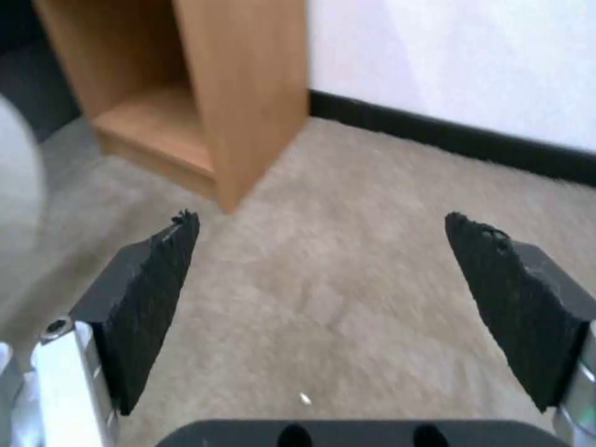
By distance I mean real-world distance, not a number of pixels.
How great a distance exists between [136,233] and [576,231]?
73.1 cm

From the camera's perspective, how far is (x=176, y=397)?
0.362 m

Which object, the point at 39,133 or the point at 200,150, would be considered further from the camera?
the point at 39,133

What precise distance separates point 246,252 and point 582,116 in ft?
1.868

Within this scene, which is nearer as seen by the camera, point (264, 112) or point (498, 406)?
point (498, 406)

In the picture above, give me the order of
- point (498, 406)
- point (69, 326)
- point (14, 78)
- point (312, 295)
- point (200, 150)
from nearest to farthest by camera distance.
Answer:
point (69, 326), point (498, 406), point (312, 295), point (200, 150), point (14, 78)

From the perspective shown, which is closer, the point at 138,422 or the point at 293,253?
the point at 138,422

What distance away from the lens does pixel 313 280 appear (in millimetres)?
452

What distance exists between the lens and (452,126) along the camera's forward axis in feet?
1.952

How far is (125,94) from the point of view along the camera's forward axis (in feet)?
2.353

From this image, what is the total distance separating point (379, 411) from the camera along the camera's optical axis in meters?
0.337

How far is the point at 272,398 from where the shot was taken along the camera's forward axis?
353 mm

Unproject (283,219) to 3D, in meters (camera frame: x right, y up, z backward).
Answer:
(-0.027, 0.006, -0.537)

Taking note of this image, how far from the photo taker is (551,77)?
0.481 metres

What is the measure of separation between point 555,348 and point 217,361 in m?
0.369

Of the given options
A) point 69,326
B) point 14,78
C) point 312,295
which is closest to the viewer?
point 69,326

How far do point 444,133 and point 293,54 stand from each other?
33.0cm

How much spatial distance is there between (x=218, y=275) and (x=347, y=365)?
221 mm

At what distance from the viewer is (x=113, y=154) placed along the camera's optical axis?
2.314 ft

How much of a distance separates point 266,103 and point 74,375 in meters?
0.555

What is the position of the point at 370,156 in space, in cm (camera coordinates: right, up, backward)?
(15.0, 10.6, -62.7)

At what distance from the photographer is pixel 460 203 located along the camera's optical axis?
52.5 cm

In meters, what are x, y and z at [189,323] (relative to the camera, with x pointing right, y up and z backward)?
(-0.153, -0.104, -0.422)
